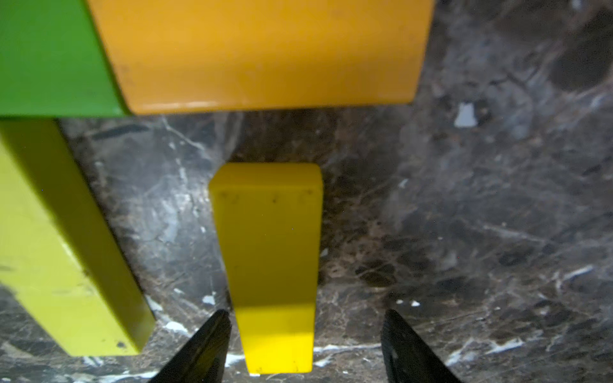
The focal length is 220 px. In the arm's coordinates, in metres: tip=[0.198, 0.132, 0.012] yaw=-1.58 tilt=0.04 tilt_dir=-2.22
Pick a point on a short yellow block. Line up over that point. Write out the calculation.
Short yellow block: pixel (64, 272)
Spot straight below the gripper: (305, 317)
Offset right in the image ≈ -0.075 m
Offset up in the image ≈ 0.038 m
Image right, in the arm's axes = (cos(yaw), sin(yaw)) = (cos(-1.58), sin(-1.58)) = (-0.009, -1.000)
Image up, in the arm's axes = (-sin(yaw), cos(yaw)) = (1.000, -0.009)
Move = offset right · image right + offset up · image up = -0.075 · (-0.009, -1.000) + 0.038 · (1.000, -0.009) = (0.039, 0.075) m
New position = tip + move = (0.198, 0.132) + (0.039, 0.075) = (0.237, 0.207) m
Length of the move = √(0.039² + 0.075²) = 0.085 m
Lined up before the move (within 0.02 m)? 0.085 ≥ 0.02, so no
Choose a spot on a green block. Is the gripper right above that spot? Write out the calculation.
Green block: pixel (56, 75)
Spot straight below the gripper: (305, 317)
Offset right in the image ≈ -0.050 m
Offset up in the image ≈ 0.090 m
Image right, in the arm's axes = (cos(yaw), sin(yaw)) = (cos(-1.58), sin(-1.58)) = (-0.009, -1.000)
Image up, in the arm's axes = (-sin(yaw), cos(yaw)) = (1.000, -0.009)
Move = offset right · image right + offset up · image up = -0.050 · (-0.009, -1.000) + 0.090 · (1.000, -0.009) = (0.090, 0.049) m
New position = tip + move = (0.198, 0.132) + (0.090, 0.049) = (0.288, 0.181) m
Length of the move = √(0.090² + 0.049²) = 0.102 m
Lined up (within 0.02 m)? 0.102 ≥ 0.02, so no
